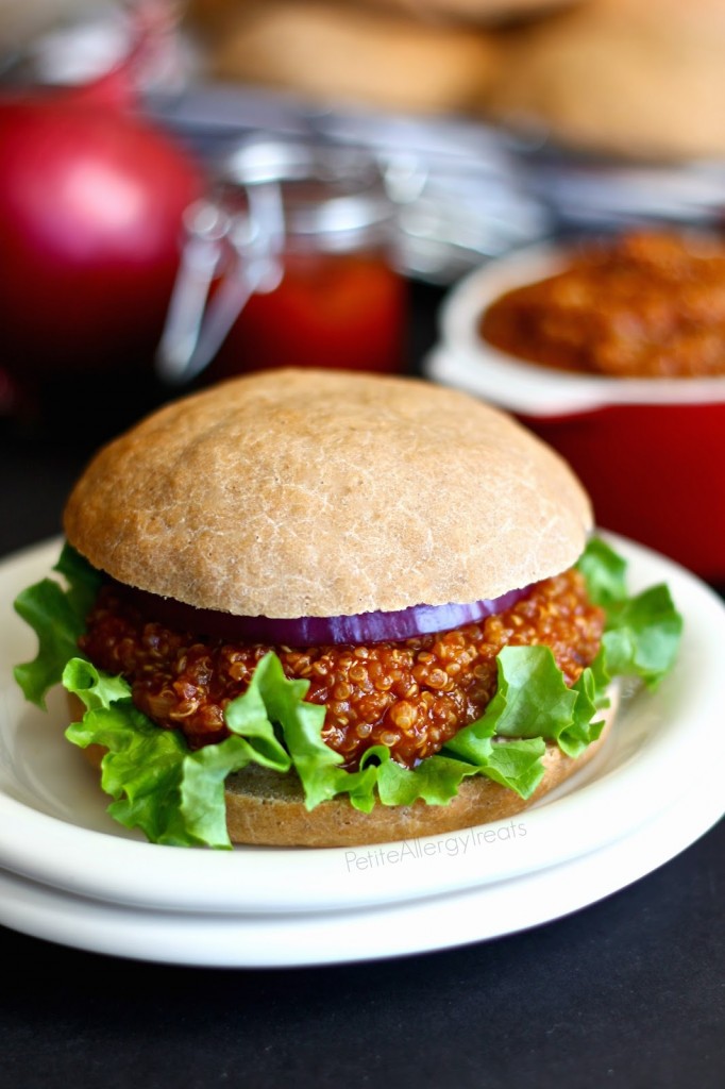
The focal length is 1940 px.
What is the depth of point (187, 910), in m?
0.336
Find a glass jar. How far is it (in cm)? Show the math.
Pixel: (288, 267)
Edges: (178, 380), (380, 173)
Size in pixels = sqrt((380 - 178)**2 + (380 - 173)**2) = 289 px
Physical size ~ 9.0 cm
Depth = focal length * physical size / size in pixels = 1940 * 9.0 / 289 = 60.4 cm
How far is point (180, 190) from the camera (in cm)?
63.9
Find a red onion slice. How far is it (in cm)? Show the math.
Pixel: (321, 625)
Edges: (145, 616), (524, 596)
Size in pixels = sqrt((524 - 145)**2 + (616 - 596)**2) = 380 px
Physical size ~ 7.2 cm
Depth = focal length * physical size / size in pixels = 1940 * 7.2 / 380 = 36.8 cm
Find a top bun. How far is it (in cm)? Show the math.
Pixel: (325, 500)
Edges: (69, 500), (587, 500)
Size in pixels = 587 - 69 = 518 px
Physical size ~ 10.1 cm
Depth = focal length * physical size / size in pixels = 1940 * 10.1 / 518 = 37.8 cm
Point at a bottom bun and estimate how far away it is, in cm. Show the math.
Pixel: (352, 826)
Edges: (95, 766), (600, 749)
Size in pixels = sqrt((600 - 95)**2 + (766 - 749)**2) = 505 px
Physical size ~ 9.5 cm
Depth = focal length * physical size / size in pixels = 1940 * 9.5 / 505 = 36.5 cm
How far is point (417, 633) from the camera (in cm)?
37.0
